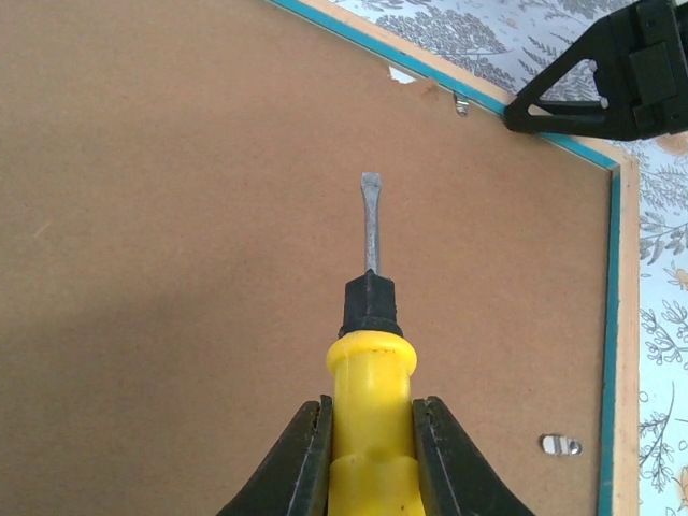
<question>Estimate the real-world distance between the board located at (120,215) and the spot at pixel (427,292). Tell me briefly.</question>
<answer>approx 149 mm</answer>
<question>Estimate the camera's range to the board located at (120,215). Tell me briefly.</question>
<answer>213 mm.</answer>
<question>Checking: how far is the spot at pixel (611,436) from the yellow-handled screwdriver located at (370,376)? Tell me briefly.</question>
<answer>About 195 mm.</answer>
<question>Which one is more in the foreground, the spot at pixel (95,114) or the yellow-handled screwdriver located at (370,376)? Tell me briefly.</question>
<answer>Closer: the yellow-handled screwdriver located at (370,376)</answer>
